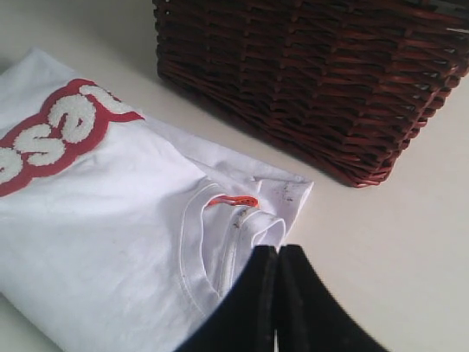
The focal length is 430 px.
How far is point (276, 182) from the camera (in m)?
0.393
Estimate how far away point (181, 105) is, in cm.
45.3
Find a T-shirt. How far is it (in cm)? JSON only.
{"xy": [119, 257], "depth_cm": 32.0}
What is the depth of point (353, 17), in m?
0.289
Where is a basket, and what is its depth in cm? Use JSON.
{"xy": [335, 61], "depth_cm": 32.5}
